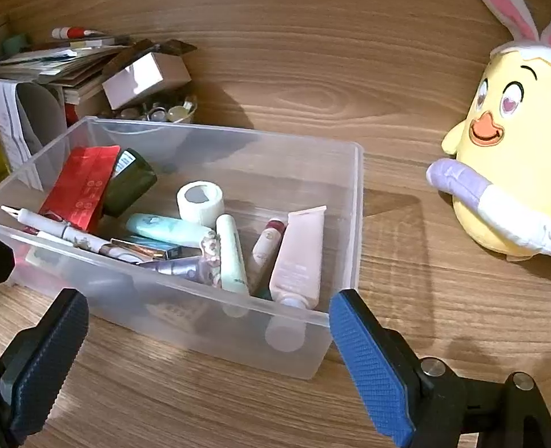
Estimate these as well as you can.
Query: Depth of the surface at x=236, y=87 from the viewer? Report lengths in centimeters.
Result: 38.0cm, roughly.
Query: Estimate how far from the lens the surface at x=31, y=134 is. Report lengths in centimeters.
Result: Roughly 28.5cm.
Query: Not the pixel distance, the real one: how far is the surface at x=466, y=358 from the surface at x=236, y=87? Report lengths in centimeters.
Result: They're about 35.0cm apart.
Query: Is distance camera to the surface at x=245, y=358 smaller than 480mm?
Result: Yes
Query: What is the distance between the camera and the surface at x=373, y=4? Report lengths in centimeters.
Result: About 28.9cm from the camera.
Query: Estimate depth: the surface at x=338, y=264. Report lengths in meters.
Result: Somewhere near 0.267m.
